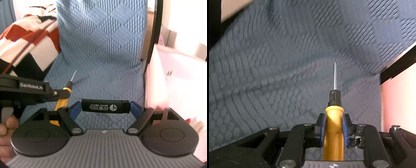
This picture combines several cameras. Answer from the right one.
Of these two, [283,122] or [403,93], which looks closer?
[283,122]

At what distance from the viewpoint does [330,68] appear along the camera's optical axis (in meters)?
0.343

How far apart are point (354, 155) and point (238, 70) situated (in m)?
0.247

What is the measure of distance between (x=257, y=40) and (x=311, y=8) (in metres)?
0.138

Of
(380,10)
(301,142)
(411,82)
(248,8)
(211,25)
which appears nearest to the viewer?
(301,142)

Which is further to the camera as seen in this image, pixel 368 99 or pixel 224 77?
pixel 368 99

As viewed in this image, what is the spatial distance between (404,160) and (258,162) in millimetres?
65

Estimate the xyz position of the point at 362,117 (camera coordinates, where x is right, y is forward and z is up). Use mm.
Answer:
(105, 320, -73)

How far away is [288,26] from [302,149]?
0.304 meters

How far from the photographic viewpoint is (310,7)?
0.314m

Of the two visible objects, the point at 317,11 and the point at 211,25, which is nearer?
the point at 211,25

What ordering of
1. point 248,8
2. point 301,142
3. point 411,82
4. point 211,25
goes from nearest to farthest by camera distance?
1. point 301,142
2. point 211,25
3. point 248,8
4. point 411,82

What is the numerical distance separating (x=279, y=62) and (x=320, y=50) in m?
0.118

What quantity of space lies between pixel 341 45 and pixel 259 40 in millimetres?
194

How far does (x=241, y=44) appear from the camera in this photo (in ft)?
0.817

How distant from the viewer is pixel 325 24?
13.39 inches

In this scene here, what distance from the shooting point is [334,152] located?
4.57 inches

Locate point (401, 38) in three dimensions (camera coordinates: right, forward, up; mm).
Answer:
(212, 322, 111)

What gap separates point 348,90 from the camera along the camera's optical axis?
33.9cm

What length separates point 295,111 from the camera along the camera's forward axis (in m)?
0.252

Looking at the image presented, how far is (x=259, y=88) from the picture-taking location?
234 mm

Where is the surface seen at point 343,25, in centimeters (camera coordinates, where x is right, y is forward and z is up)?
(6.8, 33.7, 13.5)

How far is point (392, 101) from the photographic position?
1.185ft
